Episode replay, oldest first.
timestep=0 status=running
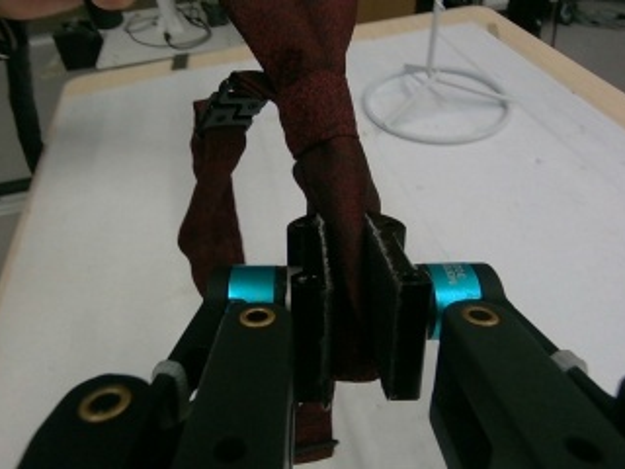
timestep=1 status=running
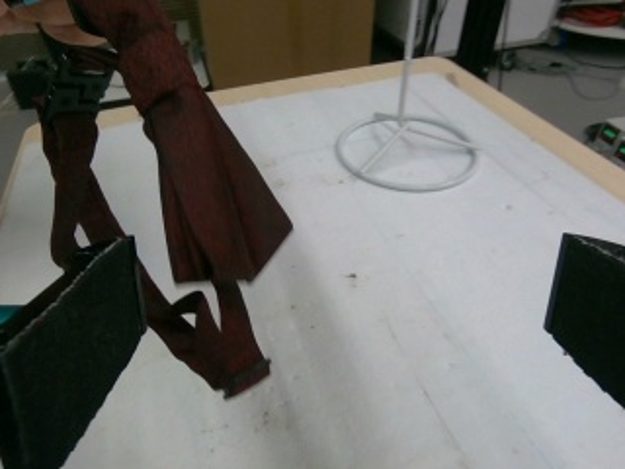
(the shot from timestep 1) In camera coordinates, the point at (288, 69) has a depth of 196.4 centimeters.
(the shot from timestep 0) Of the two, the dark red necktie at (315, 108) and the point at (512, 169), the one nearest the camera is the dark red necktie at (315, 108).
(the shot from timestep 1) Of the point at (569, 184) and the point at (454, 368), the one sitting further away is the point at (569, 184).
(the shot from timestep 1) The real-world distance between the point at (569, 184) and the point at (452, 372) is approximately 23.4 centimeters.
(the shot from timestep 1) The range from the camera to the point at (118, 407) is 23.5 centimeters.
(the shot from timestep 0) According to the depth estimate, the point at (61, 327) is 26.5 centimeters from the camera.
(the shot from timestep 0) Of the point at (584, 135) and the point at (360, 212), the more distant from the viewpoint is the point at (584, 135).
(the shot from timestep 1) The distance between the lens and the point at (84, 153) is 15.8 centimeters.
